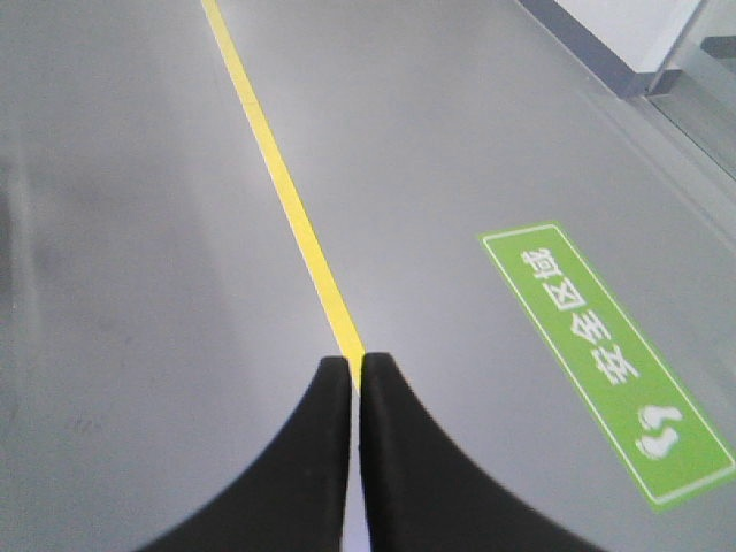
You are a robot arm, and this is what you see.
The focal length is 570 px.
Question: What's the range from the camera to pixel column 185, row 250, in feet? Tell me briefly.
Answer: 4.1 feet, roughly.

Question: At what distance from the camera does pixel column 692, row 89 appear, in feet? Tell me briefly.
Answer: Roughly 7.1 feet.

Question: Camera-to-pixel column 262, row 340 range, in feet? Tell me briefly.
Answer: About 3.8 feet from the camera.

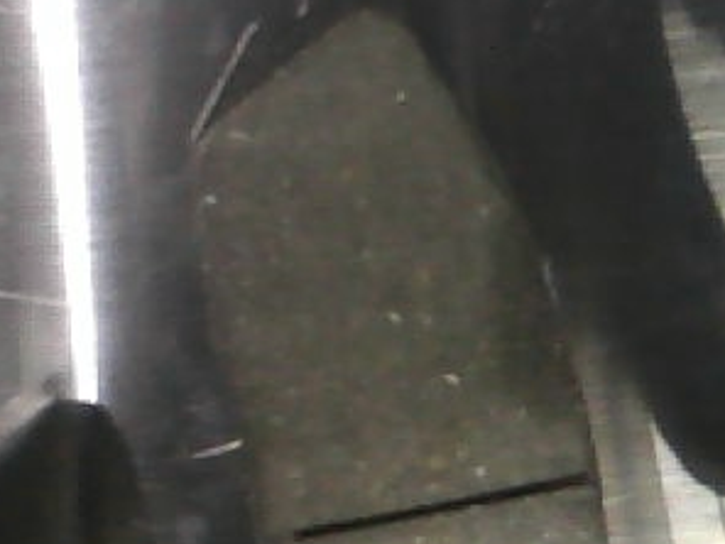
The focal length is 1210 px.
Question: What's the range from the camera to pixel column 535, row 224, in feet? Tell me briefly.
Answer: 0.4 feet, roughly.

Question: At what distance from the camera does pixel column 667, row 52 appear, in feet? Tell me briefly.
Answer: Roughly 0.4 feet.

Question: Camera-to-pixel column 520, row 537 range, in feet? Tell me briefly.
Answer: About 0.4 feet from the camera.

